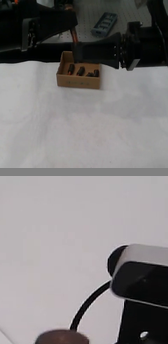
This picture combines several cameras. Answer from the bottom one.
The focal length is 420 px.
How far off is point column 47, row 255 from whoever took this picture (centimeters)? Approximately 79.4cm
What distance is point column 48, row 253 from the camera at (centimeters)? Approximately 79.2cm
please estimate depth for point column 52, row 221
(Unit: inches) Approximately 30.8in
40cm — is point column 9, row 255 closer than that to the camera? Nope
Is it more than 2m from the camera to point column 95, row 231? Nope
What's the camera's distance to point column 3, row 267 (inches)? Approximately 32.4in
